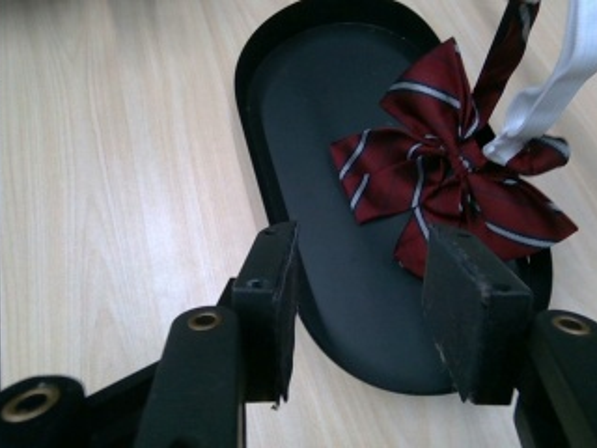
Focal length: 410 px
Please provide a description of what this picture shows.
A dark red bow with pale stripes and a white strap lies partly over a black oval tray on a light wood-grain surface, with two black gripper jaws in the foreground.

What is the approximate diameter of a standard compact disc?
About 12 centimetres

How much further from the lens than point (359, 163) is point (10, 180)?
Roughly 4.5 cm

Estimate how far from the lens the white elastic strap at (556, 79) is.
Roughly 11.6 cm

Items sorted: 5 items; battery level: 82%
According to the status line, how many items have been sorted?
5 items

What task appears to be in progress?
The gripper appears to be picking up a striped bow from a tray or placing it there.

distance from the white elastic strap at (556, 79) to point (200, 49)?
Roughly 30.4 cm

